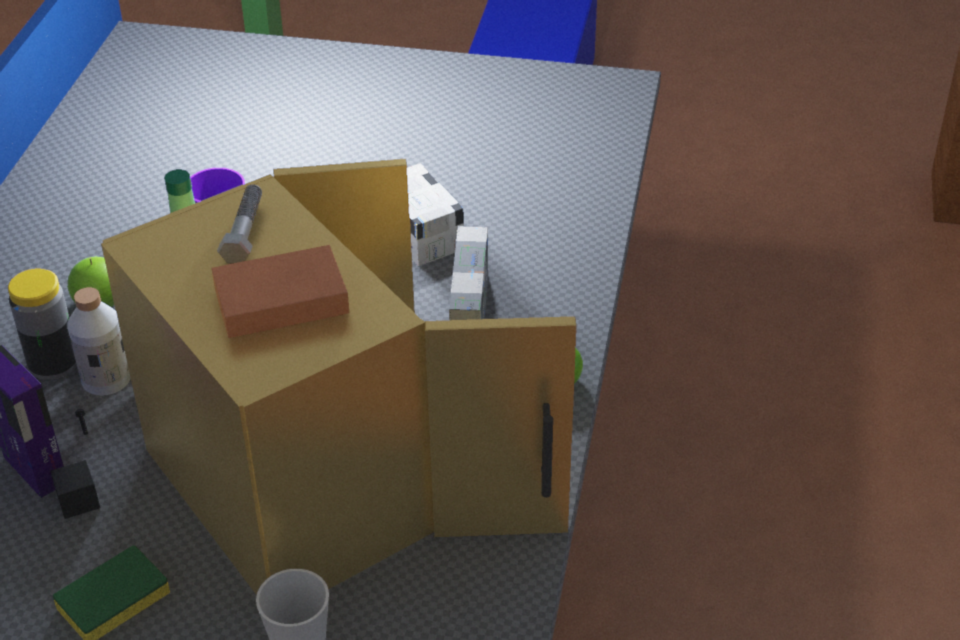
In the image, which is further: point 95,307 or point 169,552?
point 95,307

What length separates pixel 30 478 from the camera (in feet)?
5.92

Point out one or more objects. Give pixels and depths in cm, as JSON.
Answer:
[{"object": "bottle", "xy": [97, 344], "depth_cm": 188.6}]

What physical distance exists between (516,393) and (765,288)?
1.60m

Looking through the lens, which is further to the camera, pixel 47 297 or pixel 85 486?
pixel 47 297

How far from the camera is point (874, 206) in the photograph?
130.54 inches

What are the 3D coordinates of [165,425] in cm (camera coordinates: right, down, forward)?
(-35.7, 12.0, 173.8)

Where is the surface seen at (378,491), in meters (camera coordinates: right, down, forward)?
(-0.110, 0.186, 1.661)

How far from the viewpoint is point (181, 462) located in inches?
68.70

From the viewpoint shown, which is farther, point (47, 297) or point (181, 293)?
point (47, 297)

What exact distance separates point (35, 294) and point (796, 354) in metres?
1.59

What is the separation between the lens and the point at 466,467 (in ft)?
5.51

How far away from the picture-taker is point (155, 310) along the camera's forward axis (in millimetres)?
1578

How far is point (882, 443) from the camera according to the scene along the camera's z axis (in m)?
2.78

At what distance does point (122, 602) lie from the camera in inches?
65.45

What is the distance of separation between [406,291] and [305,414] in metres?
0.39

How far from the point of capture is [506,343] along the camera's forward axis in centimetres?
156.2

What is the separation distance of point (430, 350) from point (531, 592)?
12.63 inches
